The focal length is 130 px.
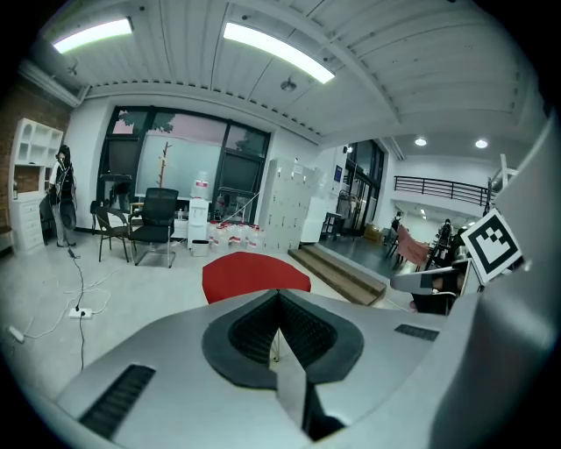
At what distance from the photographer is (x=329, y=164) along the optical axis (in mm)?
3140

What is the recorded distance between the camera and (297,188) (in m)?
2.409

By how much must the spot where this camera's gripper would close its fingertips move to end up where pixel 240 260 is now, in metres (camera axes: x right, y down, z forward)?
(-0.204, 0.129, 0.598)

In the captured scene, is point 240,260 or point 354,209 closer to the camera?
point 240,260

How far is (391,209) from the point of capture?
16.800 ft

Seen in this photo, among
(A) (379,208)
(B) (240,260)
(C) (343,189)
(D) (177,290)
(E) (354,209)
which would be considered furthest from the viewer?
(A) (379,208)

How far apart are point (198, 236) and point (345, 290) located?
2280mm

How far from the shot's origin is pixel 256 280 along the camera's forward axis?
0.559 metres

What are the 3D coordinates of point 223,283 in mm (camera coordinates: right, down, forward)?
(-208, 222, 477)

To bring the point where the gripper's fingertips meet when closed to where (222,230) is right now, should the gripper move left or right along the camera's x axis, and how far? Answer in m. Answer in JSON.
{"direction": "left", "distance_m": 0.855}

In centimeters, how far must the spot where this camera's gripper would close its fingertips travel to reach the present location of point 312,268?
209.8

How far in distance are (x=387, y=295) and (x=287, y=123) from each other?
356.2 centimetres

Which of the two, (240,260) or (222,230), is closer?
(240,260)

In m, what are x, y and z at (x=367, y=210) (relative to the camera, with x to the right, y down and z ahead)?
(3.810, -0.719, 4.814)

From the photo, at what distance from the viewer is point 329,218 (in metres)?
3.525

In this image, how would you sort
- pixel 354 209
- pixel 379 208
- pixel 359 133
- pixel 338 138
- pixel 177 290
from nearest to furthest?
pixel 177 290 < pixel 359 133 < pixel 338 138 < pixel 354 209 < pixel 379 208

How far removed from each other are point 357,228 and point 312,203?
130.19 inches

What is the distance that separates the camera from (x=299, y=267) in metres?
2.175

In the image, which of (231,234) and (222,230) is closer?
(222,230)

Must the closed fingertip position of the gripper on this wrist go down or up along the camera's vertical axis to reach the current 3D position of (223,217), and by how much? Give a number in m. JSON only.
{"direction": "up", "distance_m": 0.268}

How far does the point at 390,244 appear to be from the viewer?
160.55 inches

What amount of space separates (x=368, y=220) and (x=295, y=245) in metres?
4.367

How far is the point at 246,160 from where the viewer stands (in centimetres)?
255.6

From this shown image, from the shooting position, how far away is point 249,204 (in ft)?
9.500

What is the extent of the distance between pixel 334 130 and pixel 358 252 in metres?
2.770

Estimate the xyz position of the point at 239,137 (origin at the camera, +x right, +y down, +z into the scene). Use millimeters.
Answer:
(-748, -1868, 2370)

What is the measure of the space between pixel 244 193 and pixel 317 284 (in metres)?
2.190
